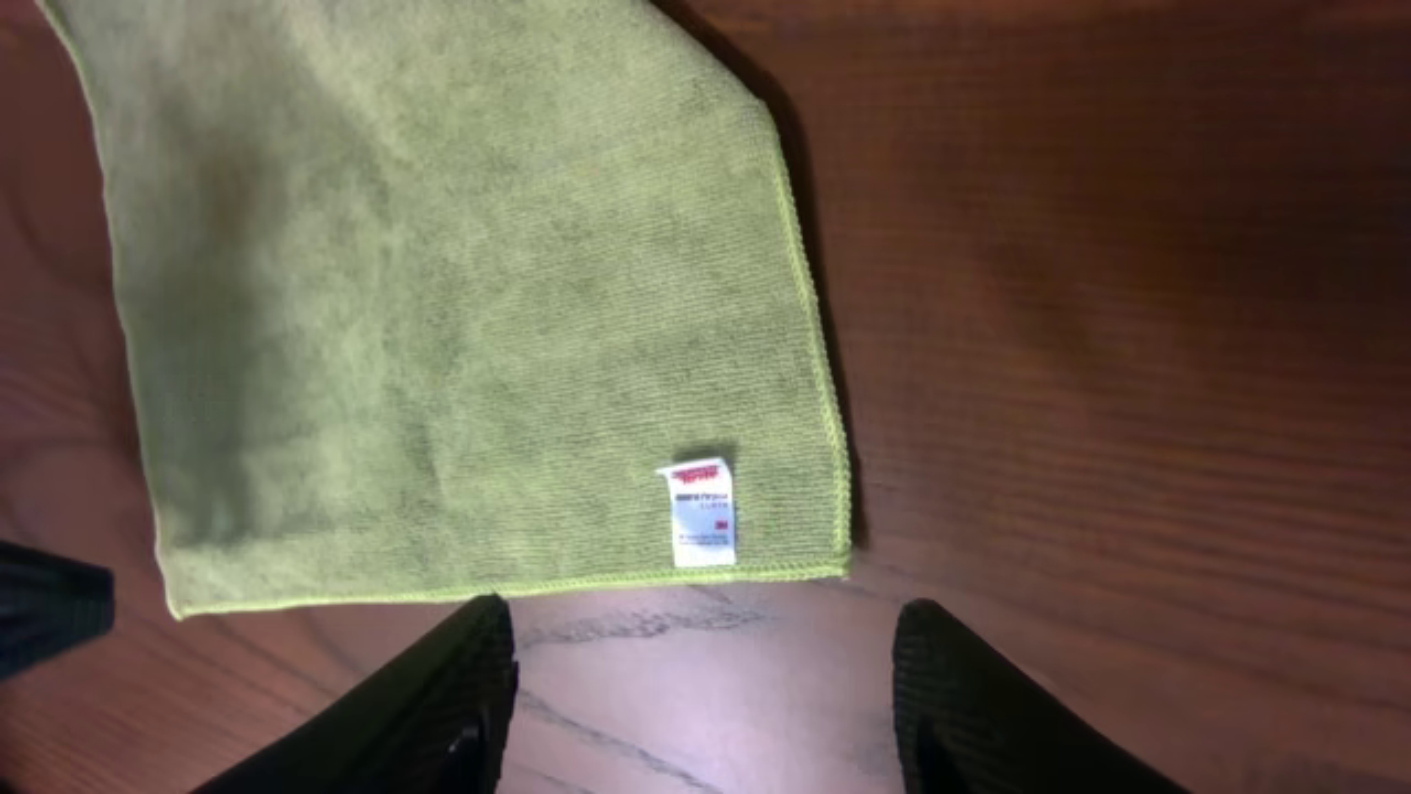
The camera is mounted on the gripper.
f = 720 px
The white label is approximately 0.021 m in width.
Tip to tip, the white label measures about 0.034 m.
